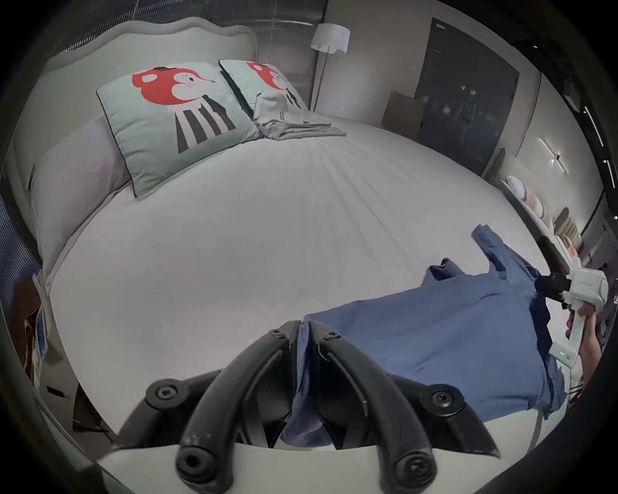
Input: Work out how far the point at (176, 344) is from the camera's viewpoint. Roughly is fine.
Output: 0.13 metres
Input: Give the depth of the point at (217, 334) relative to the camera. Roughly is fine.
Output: 0.15 metres
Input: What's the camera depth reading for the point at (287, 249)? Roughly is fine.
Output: 0.23 metres
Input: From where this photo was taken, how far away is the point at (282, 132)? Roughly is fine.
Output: 0.49 metres
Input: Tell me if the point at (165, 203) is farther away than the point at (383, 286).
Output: yes
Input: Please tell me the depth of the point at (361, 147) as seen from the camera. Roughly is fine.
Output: 0.55 metres
